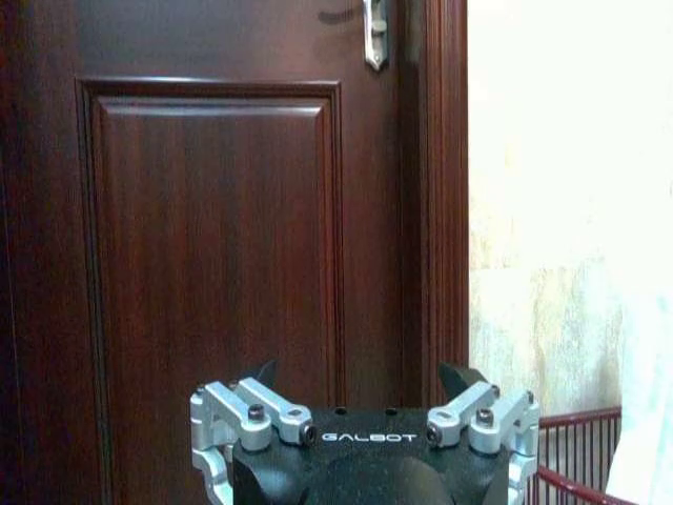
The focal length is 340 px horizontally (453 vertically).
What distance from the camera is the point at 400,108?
629 millimetres

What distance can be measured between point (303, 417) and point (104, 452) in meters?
0.65

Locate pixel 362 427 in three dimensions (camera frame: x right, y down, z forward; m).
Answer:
(0.008, 0.052, 0.137)

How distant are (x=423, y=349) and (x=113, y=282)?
0.53 metres

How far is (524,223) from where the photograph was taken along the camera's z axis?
1.907 feet

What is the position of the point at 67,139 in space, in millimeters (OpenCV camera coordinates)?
(-454, -140, 561)

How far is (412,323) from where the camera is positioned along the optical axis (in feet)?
1.98

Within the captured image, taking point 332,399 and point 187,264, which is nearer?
point 187,264

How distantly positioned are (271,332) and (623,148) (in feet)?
2.20

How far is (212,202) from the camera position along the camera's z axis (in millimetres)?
602

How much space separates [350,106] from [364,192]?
4.69 inches

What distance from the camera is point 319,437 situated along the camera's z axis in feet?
0.43

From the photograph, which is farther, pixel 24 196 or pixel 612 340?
pixel 612 340

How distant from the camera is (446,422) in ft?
0.42

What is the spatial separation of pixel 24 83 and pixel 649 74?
105.2cm

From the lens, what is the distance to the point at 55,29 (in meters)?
0.55

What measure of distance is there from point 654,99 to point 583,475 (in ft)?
1.68

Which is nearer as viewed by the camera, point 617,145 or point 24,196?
point 24,196

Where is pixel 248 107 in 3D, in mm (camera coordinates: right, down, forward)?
(-167, -192, 604)

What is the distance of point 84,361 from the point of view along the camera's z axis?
0.58 metres

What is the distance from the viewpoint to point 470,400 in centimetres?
14.3
